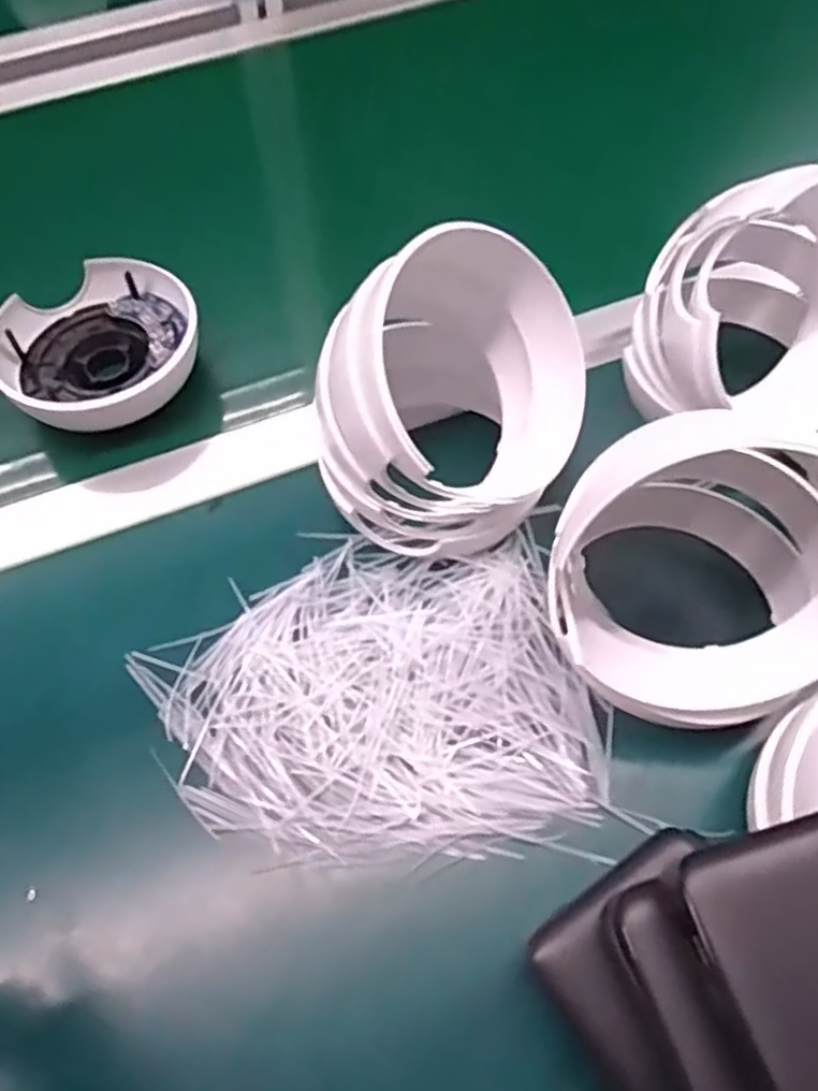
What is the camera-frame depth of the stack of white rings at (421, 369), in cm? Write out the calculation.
Edges: (449, 221), (449, 556)
Real size across the view: about 15.7 cm
Apparent size = 556 - 221 = 335 px
Focal length: about 760 px
Depth = focal length * real size / apparent size = 760 * 15.7 / 335 = 35.6 cm
